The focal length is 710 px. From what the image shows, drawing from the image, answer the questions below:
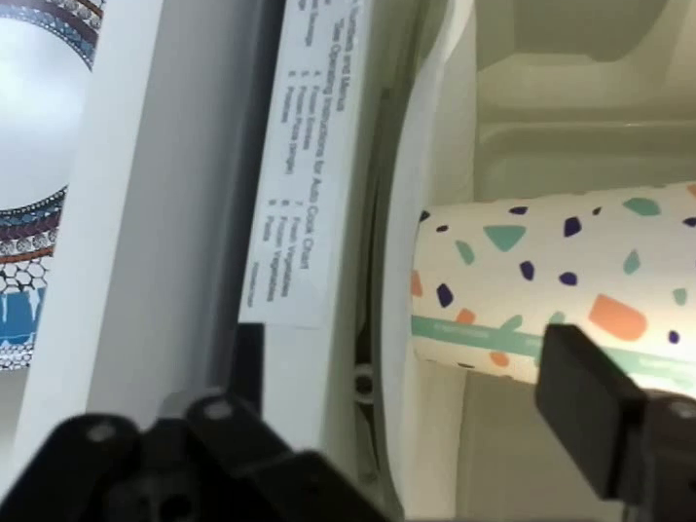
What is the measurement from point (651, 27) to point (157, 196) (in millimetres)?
325

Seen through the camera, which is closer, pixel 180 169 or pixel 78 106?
pixel 180 169

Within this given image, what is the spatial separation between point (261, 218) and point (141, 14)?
0.069m

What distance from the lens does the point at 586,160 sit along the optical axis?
504mm

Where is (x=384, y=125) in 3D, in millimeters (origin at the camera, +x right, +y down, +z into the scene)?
(12, -47, 250)

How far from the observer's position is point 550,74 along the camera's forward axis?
47.3cm

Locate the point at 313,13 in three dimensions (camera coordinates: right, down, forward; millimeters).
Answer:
(-12, -83, 240)

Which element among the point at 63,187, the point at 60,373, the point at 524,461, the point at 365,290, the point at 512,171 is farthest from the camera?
the point at 63,187

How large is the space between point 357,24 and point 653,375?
14.6 centimetres

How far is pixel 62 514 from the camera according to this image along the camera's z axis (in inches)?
3.52

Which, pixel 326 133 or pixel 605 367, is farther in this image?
pixel 326 133

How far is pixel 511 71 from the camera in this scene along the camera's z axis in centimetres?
47.9

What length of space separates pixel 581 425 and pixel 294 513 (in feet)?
0.270

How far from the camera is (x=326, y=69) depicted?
0.233 m

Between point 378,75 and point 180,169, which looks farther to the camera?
point 378,75

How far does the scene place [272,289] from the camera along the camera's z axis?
0.216 meters

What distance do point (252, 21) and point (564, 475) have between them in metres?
0.330

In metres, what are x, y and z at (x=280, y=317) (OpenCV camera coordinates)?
(-0.020, 0.017, 0.212)

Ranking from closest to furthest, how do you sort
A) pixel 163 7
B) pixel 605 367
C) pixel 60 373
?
1. pixel 605 367
2. pixel 60 373
3. pixel 163 7

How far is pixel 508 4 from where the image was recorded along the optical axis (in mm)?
421

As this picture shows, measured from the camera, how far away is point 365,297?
24.9 centimetres

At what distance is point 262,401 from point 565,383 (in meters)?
0.086

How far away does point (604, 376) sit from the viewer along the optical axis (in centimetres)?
14.2
